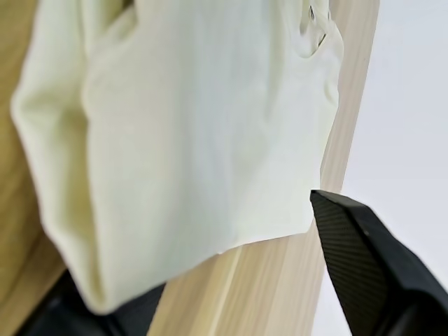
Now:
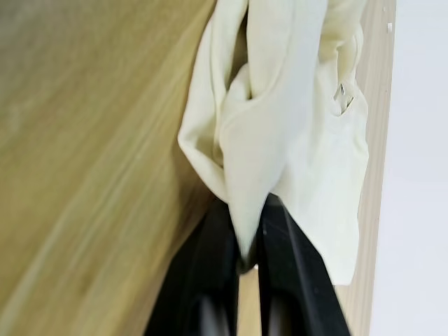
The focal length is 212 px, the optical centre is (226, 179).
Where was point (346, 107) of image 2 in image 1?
[317, 46]
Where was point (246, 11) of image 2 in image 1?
out of view
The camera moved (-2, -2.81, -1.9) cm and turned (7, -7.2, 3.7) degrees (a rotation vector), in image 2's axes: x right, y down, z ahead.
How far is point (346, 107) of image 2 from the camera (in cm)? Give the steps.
Same point in image 1: (317, 46)
Lens distortion: small
With the camera's turn undone = (317, 46) rotated by (-7, 7.2, -3.7) degrees = (335, 67)
Parallax in y = 67 - 107 = -40 px
Pixels from centre = 67 - 179 = -112 px
Depth = (focal length * move down - pixels from centre * move ahead) / parallax = (212 * (-2.81) - (-112) * (-1.9)) / (-40) = (-595.72 - 212.8) / (-40) = -808.52 / (-40) = 20.2 cm
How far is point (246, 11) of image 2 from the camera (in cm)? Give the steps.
Same point in image 1: out of view, so can't triangulate
Estimated depth ~ 8.0 cm
